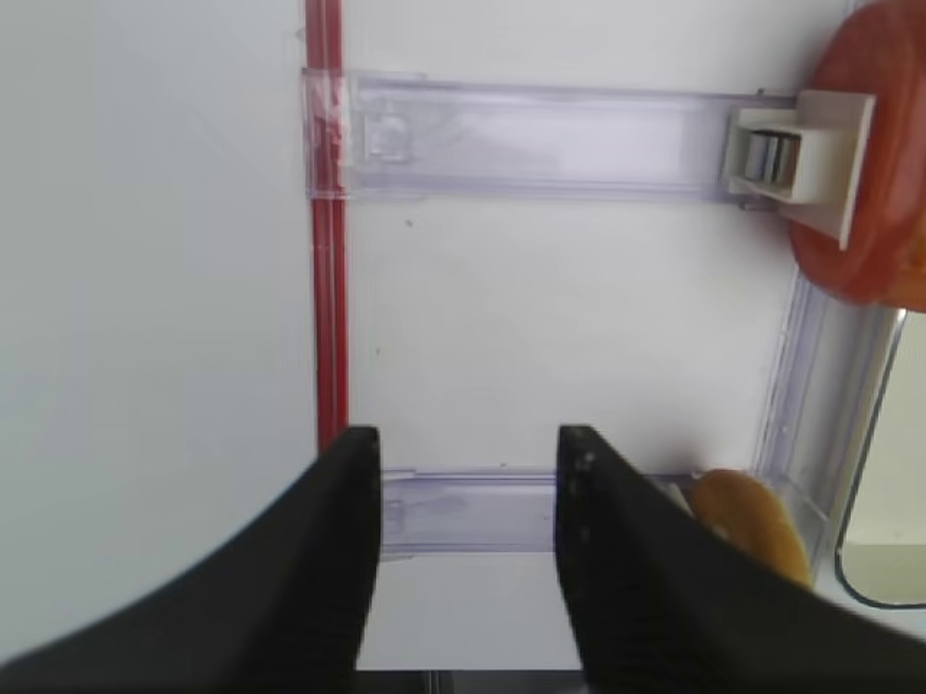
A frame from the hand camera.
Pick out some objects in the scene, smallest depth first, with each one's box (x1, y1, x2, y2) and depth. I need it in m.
1. red tomato: [791, 0, 926, 311], 0.179 m
2. white plastic clip: [725, 91, 875, 250], 0.190 m
3. orange-brown potato: [686, 470, 810, 586], 0.217 m

